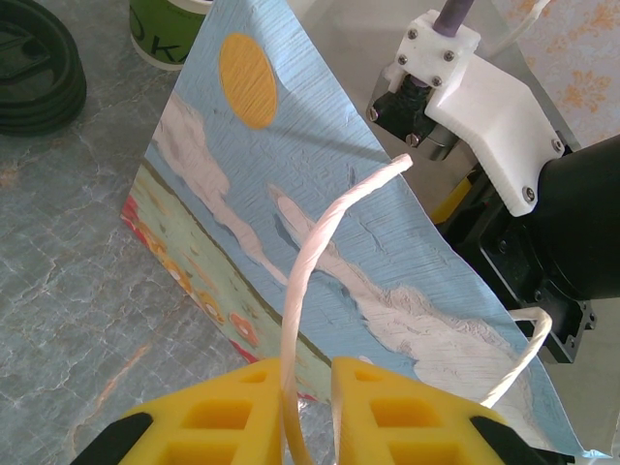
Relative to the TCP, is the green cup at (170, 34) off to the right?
no
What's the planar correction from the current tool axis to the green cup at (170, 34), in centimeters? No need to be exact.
left: 12 cm, then up: 8 cm
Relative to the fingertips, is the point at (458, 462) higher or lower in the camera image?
lower
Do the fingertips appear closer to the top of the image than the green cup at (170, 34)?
no
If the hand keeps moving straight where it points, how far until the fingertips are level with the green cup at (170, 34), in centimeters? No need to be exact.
~29 cm
